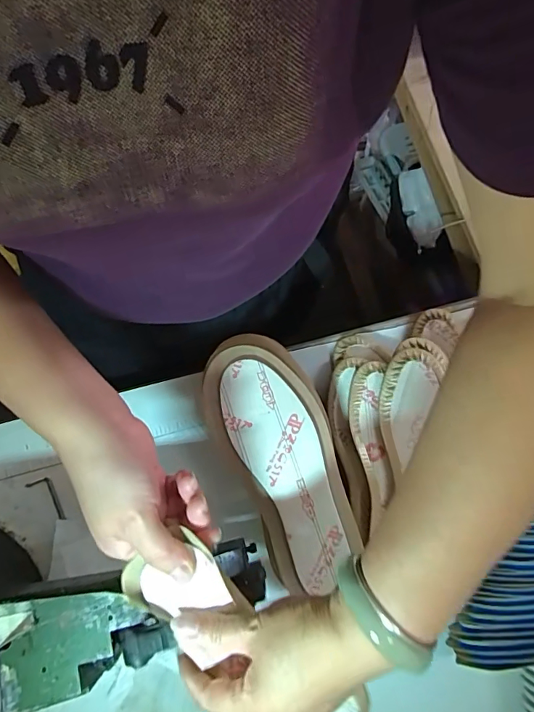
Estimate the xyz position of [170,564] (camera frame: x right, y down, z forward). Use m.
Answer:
(-0.063, 0.136, 0.294)

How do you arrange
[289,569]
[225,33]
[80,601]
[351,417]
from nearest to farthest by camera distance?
[225,33] → [80,601] → [289,569] → [351,417]

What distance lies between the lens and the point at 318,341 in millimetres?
553

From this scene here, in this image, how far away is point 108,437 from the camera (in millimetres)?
298

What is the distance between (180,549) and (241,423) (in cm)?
15.0

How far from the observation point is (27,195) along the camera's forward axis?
0.615 feet

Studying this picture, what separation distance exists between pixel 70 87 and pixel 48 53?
12 millimetres

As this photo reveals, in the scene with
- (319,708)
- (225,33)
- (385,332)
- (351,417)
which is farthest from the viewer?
(385,332)

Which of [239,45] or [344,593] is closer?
[239,45]

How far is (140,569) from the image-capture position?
308 millimetres

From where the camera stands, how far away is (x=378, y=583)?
0.828 ft

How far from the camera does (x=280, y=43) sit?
15.0 centimetres

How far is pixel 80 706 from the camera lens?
1.518ft

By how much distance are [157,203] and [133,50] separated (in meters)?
0.058

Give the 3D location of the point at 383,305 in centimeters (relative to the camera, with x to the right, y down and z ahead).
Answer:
(33.5, -14.5, 129.6)

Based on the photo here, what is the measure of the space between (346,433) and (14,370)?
12.98 inches

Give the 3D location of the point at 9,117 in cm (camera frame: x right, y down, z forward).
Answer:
(-9.6, -8.9, 16.8)

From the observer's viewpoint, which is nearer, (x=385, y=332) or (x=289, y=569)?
(x=289, y=569)

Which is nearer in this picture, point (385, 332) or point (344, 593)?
point (344, 593)

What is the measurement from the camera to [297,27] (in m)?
0.147

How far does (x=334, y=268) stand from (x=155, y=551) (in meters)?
1.090

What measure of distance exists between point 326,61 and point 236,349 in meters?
0.324

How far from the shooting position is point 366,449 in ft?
1.565
